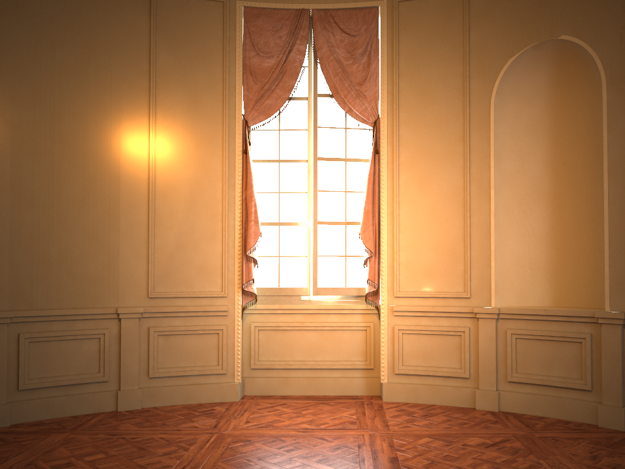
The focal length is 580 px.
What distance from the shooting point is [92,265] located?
5.04m

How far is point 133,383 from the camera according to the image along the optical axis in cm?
508

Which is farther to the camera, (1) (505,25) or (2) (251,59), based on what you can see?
(2) (251,59)

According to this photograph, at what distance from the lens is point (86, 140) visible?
5090 mm

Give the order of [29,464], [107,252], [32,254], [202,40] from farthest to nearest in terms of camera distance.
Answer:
[202,40], [107,252], [32,254], [29,464]

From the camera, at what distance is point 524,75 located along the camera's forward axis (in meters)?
5.17

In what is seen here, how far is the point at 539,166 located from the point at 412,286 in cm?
159

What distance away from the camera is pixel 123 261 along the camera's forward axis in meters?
5.16

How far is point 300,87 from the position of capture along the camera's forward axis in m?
5.83

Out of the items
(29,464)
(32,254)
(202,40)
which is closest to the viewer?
(29,464)

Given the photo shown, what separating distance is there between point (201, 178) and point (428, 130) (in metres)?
2.14

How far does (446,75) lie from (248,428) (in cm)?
352

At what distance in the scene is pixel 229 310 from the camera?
5.42 metres

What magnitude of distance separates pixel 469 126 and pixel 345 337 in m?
2.31

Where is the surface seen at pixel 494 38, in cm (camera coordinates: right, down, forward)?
(161, -173, 511)

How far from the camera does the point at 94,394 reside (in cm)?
494

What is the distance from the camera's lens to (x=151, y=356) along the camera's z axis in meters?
5.17

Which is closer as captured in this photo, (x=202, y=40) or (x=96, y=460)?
(x=96, y=460)

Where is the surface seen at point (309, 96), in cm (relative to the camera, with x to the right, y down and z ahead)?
(-2, -136, 579)

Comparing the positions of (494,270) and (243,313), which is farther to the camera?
(243,313)

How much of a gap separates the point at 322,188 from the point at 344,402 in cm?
204

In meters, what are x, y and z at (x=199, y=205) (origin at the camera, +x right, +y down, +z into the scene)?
(-1.04, -0.26, 5.43)

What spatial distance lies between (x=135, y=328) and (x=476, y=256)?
307 centimetres
